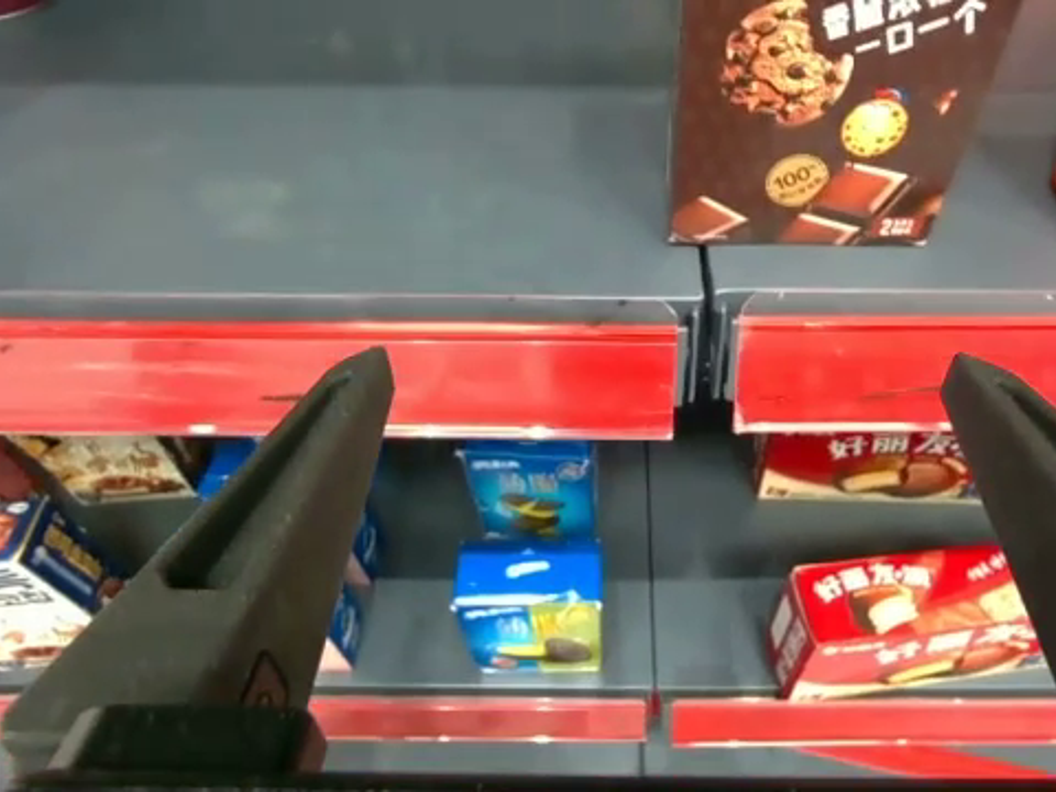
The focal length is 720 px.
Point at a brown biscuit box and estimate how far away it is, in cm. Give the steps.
Location: (832, 86)
Opposite edges: (676, 122), (975, 122)
Span in the image = 975 − 676 = 299 px
Actual span ≈ 8.9 cm
Distance from the camera = focal length × actual span ÷ span in the image = 720 × 8.9 ÷ 299 = 21.4 cm
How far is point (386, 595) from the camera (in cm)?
60.3
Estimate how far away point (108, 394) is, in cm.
24.2
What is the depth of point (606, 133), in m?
0.300
